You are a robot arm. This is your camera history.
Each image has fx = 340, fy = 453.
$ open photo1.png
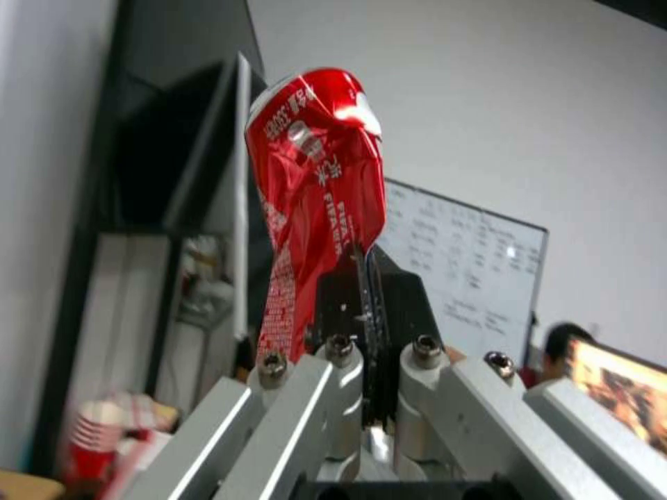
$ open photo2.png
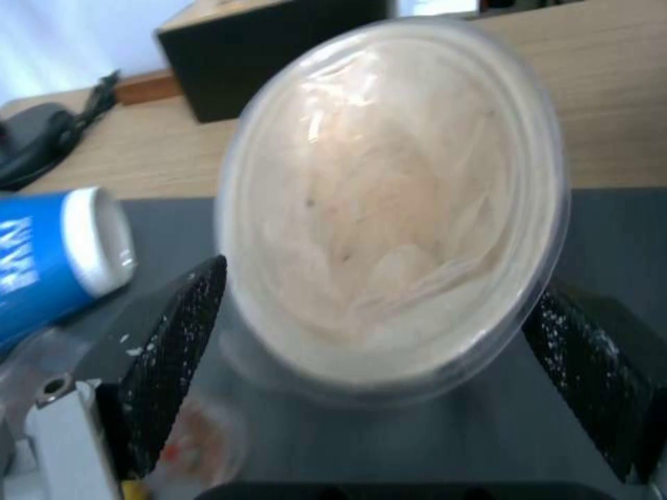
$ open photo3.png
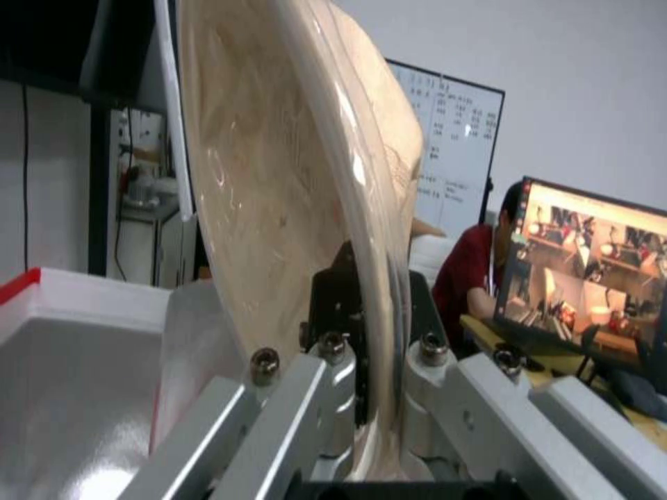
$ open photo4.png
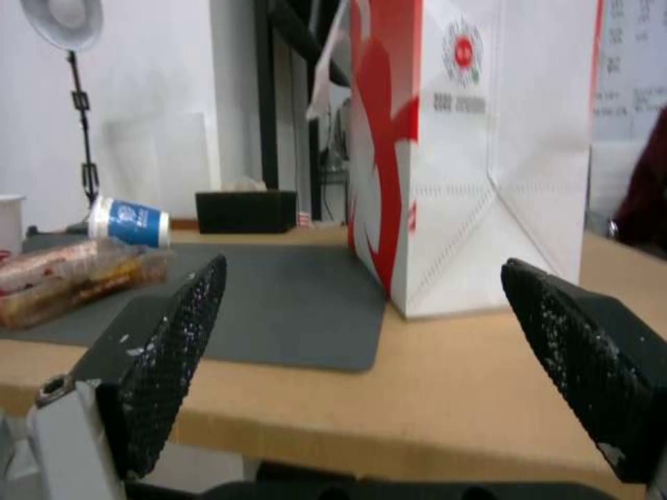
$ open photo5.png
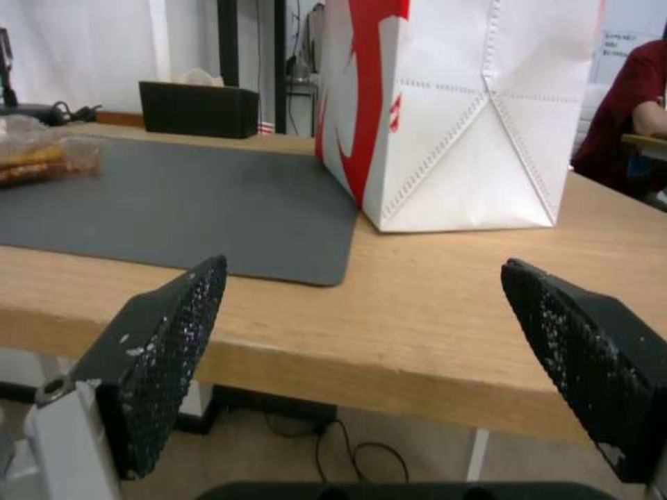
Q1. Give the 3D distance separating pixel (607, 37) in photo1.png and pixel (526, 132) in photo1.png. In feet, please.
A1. 2.6 ft

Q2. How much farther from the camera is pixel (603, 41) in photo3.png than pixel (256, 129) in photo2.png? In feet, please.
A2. 7.1 ft

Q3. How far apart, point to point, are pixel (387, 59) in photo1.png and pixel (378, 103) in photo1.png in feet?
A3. 0.8 ft

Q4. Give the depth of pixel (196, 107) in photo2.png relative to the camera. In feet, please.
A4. 1.2 ft

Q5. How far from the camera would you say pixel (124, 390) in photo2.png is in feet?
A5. 0.2 ft

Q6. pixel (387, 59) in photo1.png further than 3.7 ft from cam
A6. Yes

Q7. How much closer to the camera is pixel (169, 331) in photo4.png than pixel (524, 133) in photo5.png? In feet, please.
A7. 0.8 ft

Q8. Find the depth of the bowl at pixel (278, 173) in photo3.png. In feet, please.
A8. 0.6 ft

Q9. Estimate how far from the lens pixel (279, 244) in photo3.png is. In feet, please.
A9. 0.6 ft

